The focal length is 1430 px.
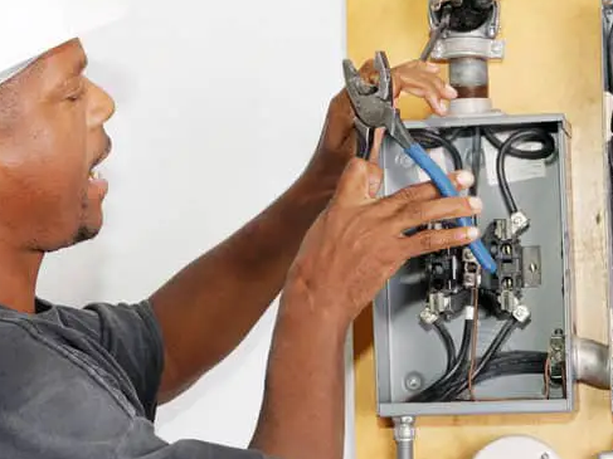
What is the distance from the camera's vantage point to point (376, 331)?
1639 millimetres

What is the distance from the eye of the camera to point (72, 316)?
4.90 ft

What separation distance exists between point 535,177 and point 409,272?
0.60ft

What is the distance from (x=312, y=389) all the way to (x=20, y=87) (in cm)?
39

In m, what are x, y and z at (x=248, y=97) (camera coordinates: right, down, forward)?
(-0.07, -0.16, 1.78)

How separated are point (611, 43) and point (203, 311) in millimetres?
560

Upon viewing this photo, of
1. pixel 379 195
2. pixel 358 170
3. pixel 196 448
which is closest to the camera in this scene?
pixel 196 448

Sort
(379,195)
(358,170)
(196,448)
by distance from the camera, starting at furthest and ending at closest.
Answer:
(379,195) → (358,170) → (196,448)

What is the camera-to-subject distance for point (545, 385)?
5.32 feet

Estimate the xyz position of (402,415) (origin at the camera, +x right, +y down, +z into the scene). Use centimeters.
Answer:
(11, 21, 162)

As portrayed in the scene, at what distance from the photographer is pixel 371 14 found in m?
1.74

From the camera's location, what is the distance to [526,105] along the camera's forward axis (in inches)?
67.2

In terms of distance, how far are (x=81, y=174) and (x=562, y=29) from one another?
25.6 inches

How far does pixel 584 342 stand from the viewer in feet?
5.36

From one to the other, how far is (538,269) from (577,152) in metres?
0.16

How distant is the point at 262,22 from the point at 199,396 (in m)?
0.47

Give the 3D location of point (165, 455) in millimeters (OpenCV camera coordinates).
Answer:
(-112, 180, 1133)

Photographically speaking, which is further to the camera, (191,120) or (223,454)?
(191,120)

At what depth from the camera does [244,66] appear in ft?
5.83

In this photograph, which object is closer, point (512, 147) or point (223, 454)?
point (223, 454)

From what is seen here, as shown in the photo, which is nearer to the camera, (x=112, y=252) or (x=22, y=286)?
(x=22, y=286)

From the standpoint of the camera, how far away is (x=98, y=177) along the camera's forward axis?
160cm

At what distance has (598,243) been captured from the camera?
1.67 m
